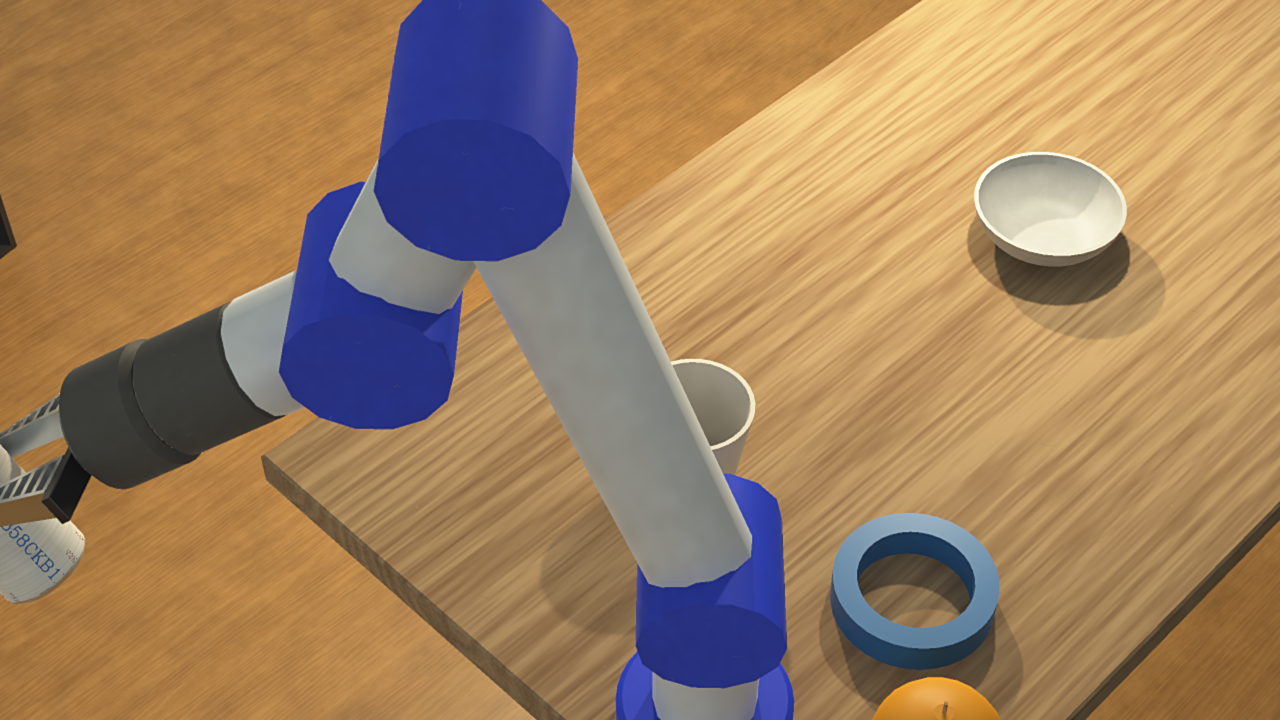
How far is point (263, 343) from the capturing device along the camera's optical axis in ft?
3.135

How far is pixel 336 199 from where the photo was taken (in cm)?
96.7

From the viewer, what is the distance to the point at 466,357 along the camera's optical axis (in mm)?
1436

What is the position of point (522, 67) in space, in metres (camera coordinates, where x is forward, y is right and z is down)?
(0.836, -0.050, -0.123)

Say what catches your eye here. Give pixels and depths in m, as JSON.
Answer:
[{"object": "bowl", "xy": [1049, 208], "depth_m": 1.537}]

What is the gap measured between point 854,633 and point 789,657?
4.4 cm

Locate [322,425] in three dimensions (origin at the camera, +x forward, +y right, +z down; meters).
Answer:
(1.392, -0.223, 0.046)

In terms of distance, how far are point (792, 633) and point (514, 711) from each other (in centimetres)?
86.4

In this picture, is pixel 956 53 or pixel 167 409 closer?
pixel 167 409

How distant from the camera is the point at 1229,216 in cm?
153.7

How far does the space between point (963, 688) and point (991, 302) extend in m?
0.394

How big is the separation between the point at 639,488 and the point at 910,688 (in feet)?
0.865

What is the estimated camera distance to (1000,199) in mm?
1532

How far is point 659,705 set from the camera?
1.182m

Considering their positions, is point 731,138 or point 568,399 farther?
point 731,138

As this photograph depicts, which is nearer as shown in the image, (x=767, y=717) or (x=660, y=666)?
(x=660, y=666)

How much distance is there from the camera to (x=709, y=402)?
134.8cm

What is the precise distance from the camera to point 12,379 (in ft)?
7.867
